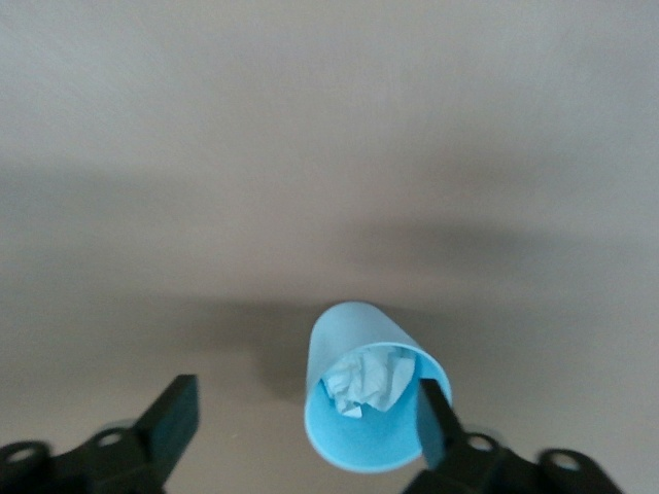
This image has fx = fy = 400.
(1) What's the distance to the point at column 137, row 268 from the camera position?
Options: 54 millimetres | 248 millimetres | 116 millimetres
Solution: 248 millimetres
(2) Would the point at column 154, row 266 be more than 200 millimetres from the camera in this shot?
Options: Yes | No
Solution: Yes
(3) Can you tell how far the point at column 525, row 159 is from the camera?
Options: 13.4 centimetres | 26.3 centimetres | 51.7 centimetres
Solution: 26.3 centimetres
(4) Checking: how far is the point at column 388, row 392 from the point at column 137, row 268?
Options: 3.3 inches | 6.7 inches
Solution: 6.7 inches
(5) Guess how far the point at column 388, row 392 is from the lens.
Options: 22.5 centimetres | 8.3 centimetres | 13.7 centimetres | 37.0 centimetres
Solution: 22.5 centimetres
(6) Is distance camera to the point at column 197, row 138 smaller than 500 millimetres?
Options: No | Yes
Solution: Yes
